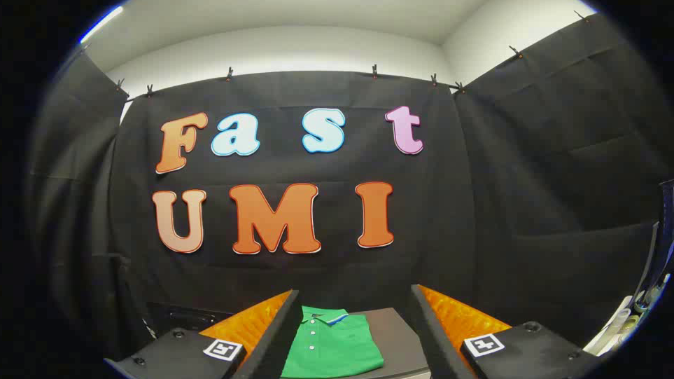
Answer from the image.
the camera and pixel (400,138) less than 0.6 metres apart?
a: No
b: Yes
a
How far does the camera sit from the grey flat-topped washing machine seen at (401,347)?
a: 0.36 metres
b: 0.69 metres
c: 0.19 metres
a
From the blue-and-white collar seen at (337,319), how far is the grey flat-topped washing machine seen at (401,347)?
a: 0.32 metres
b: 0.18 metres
b
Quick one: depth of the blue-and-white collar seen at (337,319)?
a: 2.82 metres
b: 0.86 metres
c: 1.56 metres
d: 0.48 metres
d
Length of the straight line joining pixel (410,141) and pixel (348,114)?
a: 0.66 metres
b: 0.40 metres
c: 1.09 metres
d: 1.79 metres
b
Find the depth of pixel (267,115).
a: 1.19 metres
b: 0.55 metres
a
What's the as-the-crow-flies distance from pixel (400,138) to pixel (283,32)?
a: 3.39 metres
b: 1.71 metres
b
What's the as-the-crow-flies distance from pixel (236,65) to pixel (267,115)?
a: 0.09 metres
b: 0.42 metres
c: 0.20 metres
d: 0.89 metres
d
